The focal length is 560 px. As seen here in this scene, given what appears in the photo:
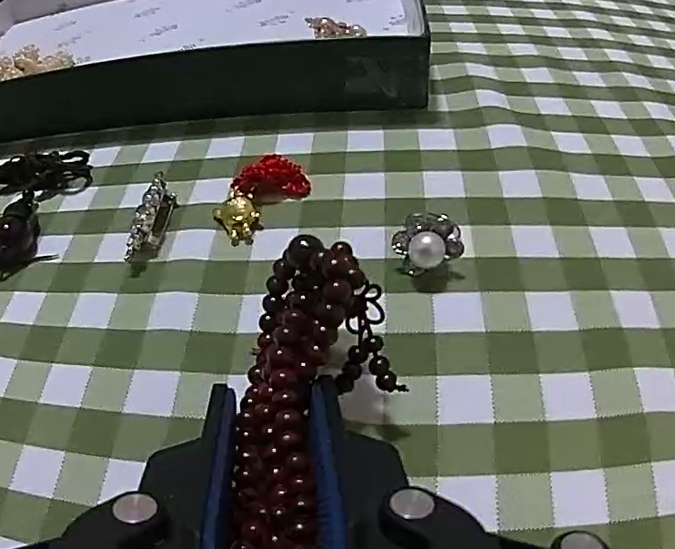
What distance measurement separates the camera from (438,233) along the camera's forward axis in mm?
162

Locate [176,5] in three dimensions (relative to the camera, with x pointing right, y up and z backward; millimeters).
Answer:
(-109, 190, -350)

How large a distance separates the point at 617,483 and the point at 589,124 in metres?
0.160

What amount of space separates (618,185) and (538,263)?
58 millimetres

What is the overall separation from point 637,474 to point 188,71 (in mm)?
218

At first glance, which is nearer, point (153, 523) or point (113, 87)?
point (153, 523)

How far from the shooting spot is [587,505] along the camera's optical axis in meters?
0.117

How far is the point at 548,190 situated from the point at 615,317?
0.193 feet

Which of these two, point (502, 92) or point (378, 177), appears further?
point (502, 92)

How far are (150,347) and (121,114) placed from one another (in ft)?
0.435

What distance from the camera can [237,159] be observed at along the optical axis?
0.714ft

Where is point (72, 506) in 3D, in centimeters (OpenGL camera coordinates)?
(-6.7, -6.1, -12.4)

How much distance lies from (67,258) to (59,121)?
0.096 meters

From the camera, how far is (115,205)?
20.4 centimetres

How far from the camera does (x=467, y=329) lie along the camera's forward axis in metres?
0.156

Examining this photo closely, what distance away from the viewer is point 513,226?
0.183 metres

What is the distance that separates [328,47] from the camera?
208 mm

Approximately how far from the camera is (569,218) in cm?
18.3

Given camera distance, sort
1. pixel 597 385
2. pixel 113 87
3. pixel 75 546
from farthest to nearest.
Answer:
pixel 113 87 → pixel 597 385 → pixel 75 546

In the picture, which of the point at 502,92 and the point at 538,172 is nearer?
the point at 538,172

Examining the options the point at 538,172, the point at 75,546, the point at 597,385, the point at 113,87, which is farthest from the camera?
the point at 113,87

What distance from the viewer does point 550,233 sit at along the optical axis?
17.9 cm

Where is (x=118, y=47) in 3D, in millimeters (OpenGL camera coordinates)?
(-134, 143, -310)
